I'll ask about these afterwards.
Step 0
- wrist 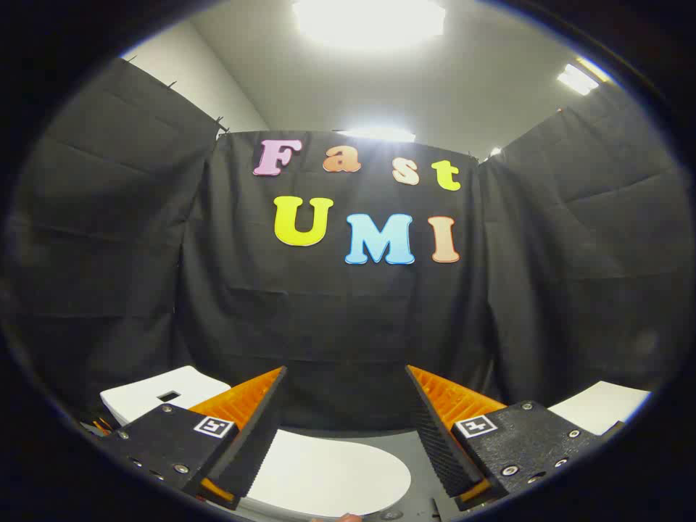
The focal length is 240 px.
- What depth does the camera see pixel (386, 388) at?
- 44 inches
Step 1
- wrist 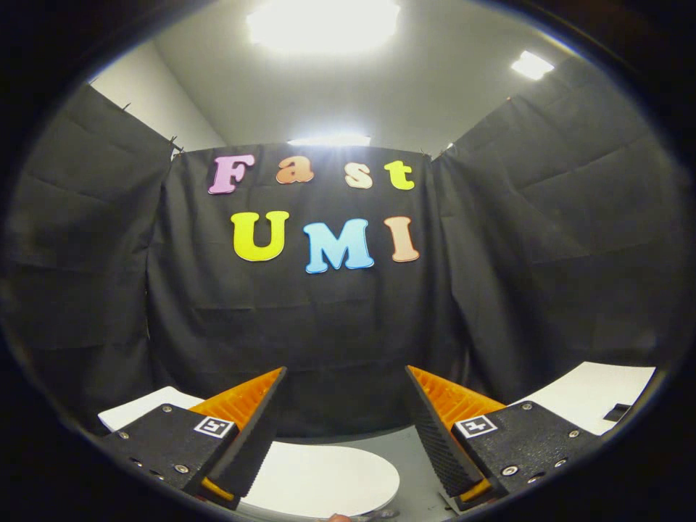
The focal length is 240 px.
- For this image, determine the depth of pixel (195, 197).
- 45 inches
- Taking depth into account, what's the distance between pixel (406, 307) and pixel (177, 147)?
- 80 inches
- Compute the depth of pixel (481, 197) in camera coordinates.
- 45 inches
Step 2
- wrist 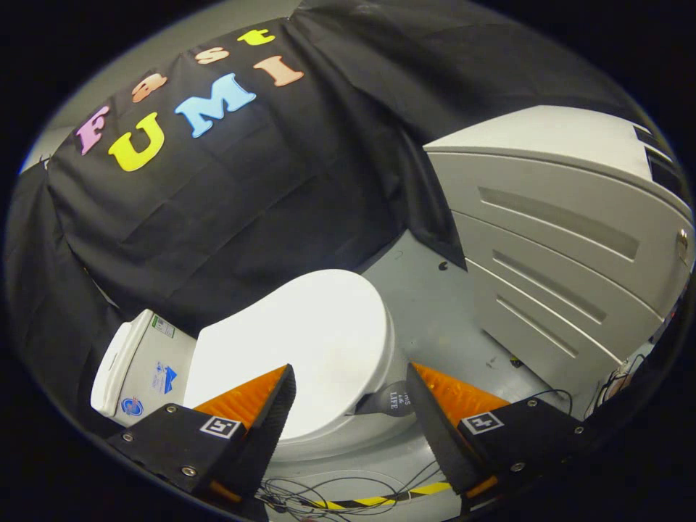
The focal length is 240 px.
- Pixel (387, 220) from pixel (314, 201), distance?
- 18 inches
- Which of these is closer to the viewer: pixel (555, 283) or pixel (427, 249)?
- Pixel (555, 283)
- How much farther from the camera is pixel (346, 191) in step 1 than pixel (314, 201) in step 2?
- 10 inches
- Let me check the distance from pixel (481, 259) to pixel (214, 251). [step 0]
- 57 inches
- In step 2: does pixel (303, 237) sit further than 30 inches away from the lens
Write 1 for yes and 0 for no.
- 1
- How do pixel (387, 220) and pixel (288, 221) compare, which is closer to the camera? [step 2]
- Pixel (288, 221)
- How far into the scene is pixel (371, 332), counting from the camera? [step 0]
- 46 inches
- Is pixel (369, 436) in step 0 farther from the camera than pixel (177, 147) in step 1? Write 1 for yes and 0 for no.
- 0
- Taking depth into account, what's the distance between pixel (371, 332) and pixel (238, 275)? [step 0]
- 30 inches
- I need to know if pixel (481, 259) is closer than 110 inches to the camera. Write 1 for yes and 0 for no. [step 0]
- 1
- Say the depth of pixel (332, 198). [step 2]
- 46 inches
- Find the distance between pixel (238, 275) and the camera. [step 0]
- 45 inches
